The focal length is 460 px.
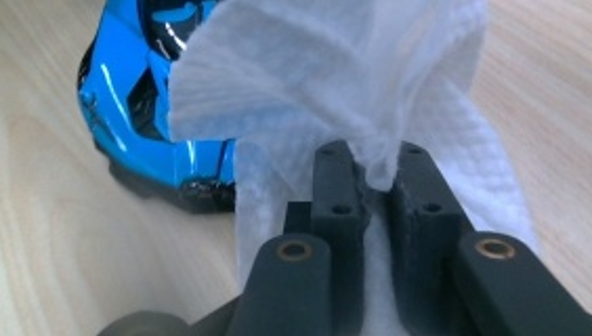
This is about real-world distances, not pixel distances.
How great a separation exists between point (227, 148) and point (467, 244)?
2.27 inches

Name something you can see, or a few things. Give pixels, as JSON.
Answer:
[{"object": "wipe", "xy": [347, 15]}]

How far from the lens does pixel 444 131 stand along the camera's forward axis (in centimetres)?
10.0

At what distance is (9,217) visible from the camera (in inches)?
5.37

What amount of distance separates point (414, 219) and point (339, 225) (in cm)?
1.2

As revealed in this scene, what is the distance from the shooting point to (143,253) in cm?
12.3

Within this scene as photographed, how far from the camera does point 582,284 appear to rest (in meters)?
0.098

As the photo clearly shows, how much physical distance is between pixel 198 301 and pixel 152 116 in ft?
0.154

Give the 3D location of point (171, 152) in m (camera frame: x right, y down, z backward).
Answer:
(-0.028, -0.004, -0.105)

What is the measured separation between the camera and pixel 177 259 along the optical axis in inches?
4.74

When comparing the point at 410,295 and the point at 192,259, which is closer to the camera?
the point at 410,295

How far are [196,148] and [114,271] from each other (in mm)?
44

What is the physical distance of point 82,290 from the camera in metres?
0.122

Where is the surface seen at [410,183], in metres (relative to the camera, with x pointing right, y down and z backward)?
(0.020, 0.003, -0.079)

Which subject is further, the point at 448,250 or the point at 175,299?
the point at 175,299

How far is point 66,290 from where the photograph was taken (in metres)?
0.123

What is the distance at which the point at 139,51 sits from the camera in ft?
0.400

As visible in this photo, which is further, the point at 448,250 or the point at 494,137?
the point at 494,137
